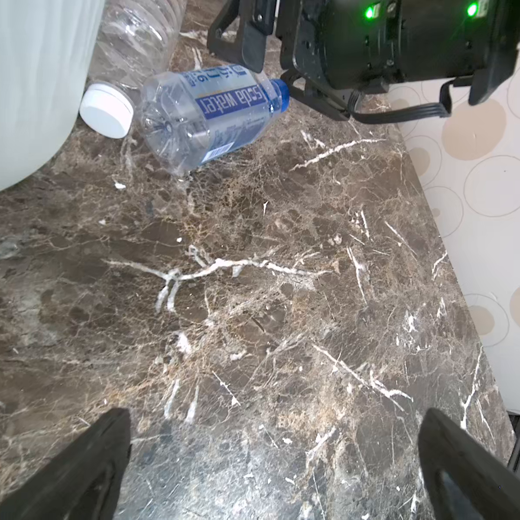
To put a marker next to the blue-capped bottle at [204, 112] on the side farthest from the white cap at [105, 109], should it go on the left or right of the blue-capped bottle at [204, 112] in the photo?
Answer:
right
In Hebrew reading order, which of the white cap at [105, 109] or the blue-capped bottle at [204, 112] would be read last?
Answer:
the white cap
